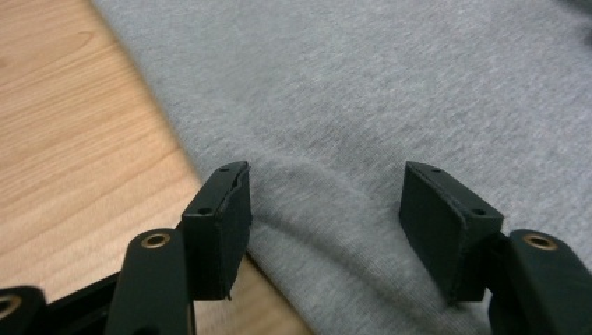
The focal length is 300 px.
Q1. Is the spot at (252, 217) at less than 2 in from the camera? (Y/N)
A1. N

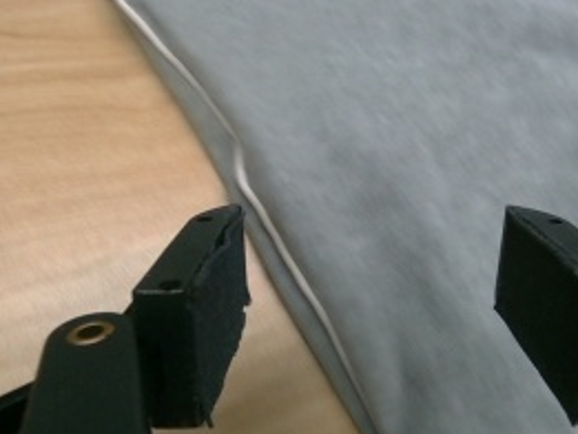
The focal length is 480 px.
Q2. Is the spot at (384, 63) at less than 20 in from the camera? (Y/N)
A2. Y

